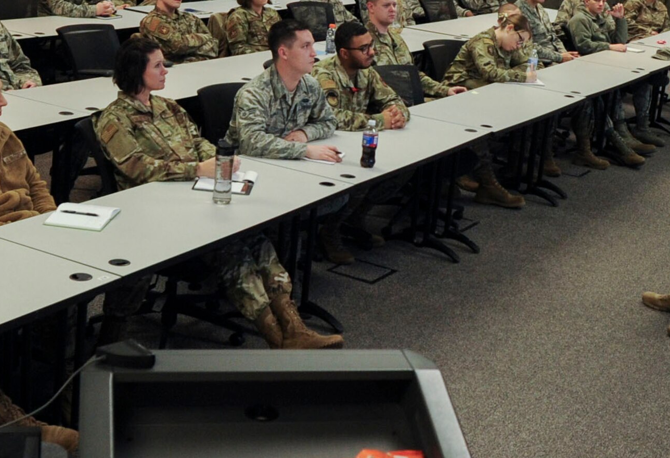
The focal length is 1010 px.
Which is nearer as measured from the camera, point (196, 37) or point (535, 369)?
point (535, 369)

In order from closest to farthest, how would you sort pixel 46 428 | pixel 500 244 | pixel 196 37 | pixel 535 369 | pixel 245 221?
pixel 46 428
pixel 245 221
pixel 535 369
pixel 500 244
pixel 196 37

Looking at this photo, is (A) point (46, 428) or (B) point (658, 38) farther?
(B) point (658, 38)

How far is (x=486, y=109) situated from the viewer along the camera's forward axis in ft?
17.6

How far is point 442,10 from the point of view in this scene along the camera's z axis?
9103mm

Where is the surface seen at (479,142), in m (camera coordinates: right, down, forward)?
(0.81, -0.49, 5.62)

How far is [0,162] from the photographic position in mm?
3452

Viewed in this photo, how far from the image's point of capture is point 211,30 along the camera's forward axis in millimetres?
6770

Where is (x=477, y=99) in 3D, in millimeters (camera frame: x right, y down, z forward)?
(801, -725, 5614)

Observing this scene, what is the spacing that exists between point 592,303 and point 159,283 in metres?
1.98

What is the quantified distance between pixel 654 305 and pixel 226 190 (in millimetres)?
2205

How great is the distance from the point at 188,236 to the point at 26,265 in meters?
0.52

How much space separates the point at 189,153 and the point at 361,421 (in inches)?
114

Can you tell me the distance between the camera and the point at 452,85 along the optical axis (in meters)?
6.28

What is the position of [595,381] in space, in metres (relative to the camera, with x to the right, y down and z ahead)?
(1.00, 0.59, 3.88)

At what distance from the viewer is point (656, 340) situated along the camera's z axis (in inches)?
170

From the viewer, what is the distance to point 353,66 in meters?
4.91

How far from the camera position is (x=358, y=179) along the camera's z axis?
3.91 meters

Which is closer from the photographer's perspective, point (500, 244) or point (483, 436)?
point (483, 436)

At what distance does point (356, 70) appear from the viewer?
4938 mm

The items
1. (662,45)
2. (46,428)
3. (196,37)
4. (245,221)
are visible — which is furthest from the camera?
(662,45)

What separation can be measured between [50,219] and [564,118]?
17.7 ft

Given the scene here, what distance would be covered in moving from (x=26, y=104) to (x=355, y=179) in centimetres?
165
